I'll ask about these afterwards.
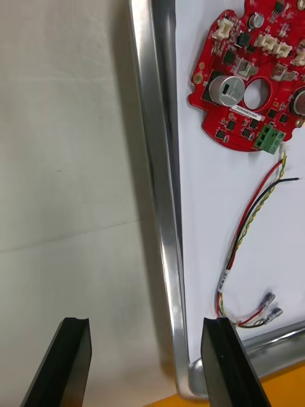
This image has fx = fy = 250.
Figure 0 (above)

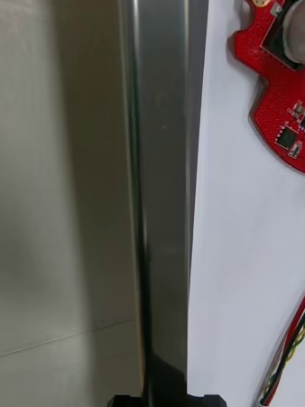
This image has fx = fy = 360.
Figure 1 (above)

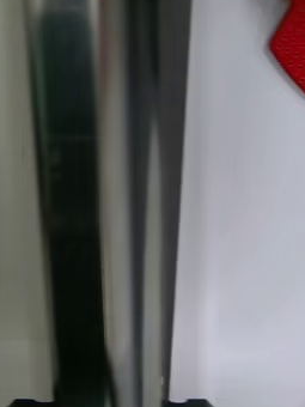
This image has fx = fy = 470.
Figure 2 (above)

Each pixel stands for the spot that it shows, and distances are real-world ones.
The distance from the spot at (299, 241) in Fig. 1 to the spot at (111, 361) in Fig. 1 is 0.088m.
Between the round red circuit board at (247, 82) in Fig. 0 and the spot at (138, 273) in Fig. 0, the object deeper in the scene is the spot at (138, 273) in Fig. 0.
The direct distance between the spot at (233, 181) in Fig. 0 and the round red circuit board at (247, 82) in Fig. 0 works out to 0.067m.
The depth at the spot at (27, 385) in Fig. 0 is 0.205m.
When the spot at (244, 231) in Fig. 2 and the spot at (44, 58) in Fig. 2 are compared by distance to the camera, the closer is the spot at (44, 58) in Fig. 2.
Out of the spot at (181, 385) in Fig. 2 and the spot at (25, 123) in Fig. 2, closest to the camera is the spot at (25, 123) in Fig. 2.
